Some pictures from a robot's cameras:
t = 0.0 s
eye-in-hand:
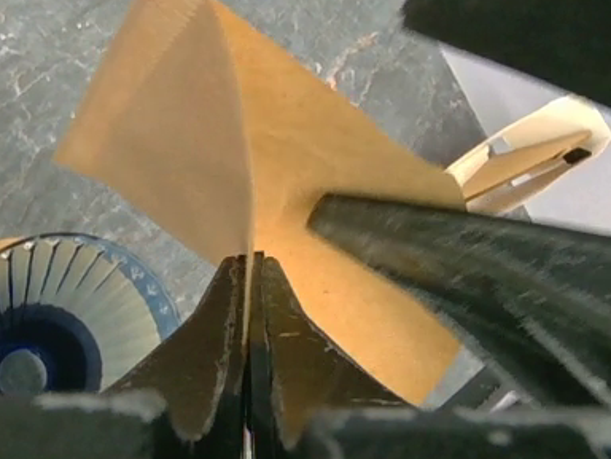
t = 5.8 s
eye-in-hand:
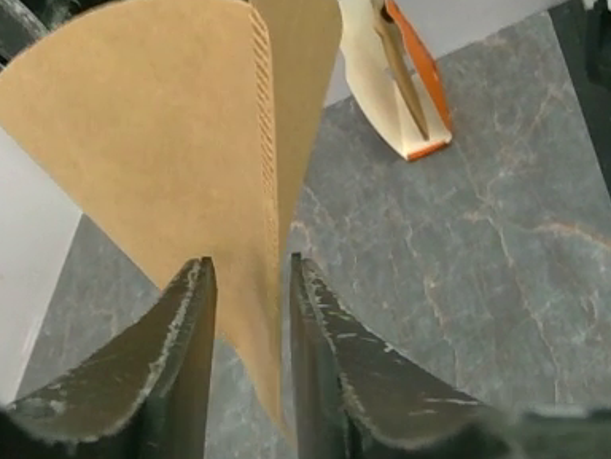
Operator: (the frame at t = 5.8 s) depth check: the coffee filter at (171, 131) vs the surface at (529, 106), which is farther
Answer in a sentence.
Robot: Of the two, the coffee filter at (171, 131) and the surface at (529, 106), the farther is the surface at (529, 106).
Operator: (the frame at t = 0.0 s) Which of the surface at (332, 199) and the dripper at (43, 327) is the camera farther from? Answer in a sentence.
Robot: Of the surface at (332, 199) and the dripper at (43, 327), the one farther from the camera is the dripper at (43, 327).
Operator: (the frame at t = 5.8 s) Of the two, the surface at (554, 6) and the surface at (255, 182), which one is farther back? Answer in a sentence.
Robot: Comparing how far the surface at (554, 6) and the surface at (255, 182) are from the camera, the farther is the surface at (554, 6).
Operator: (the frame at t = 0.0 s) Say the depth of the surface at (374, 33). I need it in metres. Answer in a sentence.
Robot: The estimated depth of the surface at (374, 33) from the camera is 0.707 m.
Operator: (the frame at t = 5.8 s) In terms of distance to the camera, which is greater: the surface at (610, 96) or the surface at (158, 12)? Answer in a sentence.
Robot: As for the surface at (610, 96) and the surface at (158, 12), the farther away is the surface at (610, 96).
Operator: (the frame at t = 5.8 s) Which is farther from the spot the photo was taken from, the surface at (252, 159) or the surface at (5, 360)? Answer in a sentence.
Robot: Of the two, the surface at (252, 159) and the surface at (5, 360), the farther is the surface at (5, 360).
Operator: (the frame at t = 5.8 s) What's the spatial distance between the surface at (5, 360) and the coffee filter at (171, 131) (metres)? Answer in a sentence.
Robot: As the crow flies, the surface at (5, 360) to the coffee filter at (171, 131) is 0.803 m.
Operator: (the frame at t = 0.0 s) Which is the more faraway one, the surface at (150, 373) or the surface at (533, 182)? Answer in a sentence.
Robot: Depth comparison of the surface at (150, 373) and the surface at (533, 182): the farther is the surface at (533, 182).
